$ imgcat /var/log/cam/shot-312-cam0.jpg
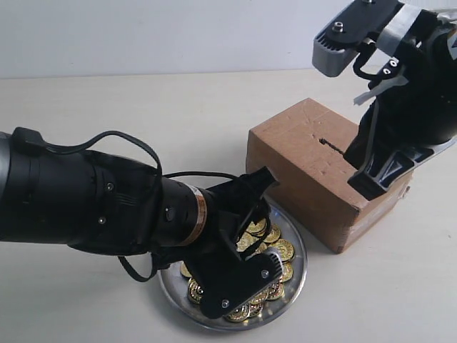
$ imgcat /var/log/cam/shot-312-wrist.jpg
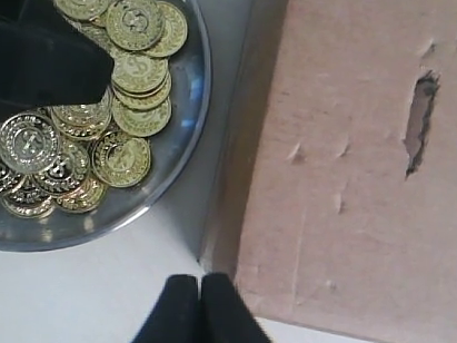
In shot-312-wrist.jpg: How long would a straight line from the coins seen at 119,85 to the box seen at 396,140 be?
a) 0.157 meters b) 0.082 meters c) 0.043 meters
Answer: a
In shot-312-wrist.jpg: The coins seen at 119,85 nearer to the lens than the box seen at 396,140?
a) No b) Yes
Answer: a
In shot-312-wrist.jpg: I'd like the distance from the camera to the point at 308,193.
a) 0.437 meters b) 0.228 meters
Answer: b
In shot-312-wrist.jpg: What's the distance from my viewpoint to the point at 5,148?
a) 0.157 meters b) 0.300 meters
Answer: b
